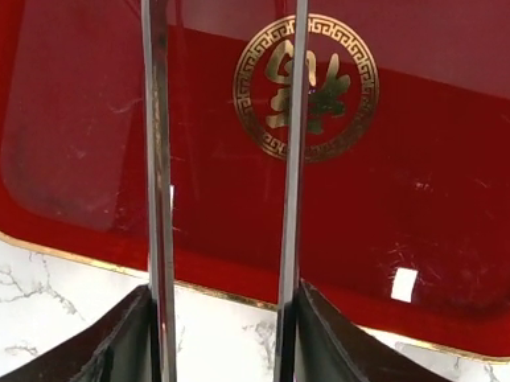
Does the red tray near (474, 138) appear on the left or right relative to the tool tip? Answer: It's right for the red tray near (474, 138).
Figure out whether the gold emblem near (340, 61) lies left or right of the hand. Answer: Right.
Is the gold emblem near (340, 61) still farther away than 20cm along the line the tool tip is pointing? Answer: no
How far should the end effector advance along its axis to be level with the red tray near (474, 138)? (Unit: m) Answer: About 0.07m along the axis.
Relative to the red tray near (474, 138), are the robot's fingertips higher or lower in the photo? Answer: In the photo, the robot's fingertips appear lower than the red tray near (474, 138).
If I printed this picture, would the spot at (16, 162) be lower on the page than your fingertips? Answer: No.
